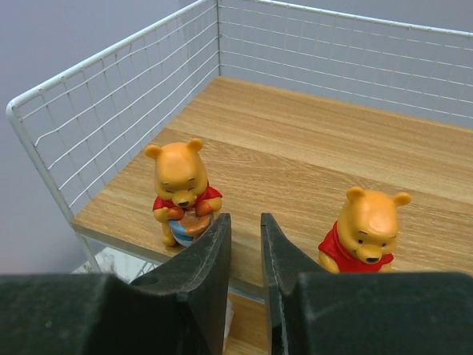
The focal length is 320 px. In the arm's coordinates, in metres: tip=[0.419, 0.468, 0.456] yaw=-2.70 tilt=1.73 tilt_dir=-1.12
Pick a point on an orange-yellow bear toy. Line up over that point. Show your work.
Orange-yellow bear toy: pixel (360, 244)
Spot straight below the gripper: (244, 240)
Offset right in the image ≈ 0.044 m
Offset up in the image ≈ -0.027 m
Image right, in the arm's axes = (cos(yaw), sin(yaw)) = (cos(-2.70), sin(-2.70)) = (-0.904, -0.427)
Image up, in the arm's axes = (-sin(yaw), cos(yaw)) = (0.427, -0.904)
Move = offset right × image right + offset up × image up = 0.044 × (-0.904, -0.427) + (-0.027) × (0.427, -0.904) = (-0.051, 0.006) m
Goal = tip + move = (0.419, 0.468) + (-0.051, 0.006) = (0.368, 0.474) m
Length of the move = √((-0.051)² + 0.006²) = 0.051 m
Lined up to begin with (within 0.02 m)? 0.051 ≥ 0.02, so no
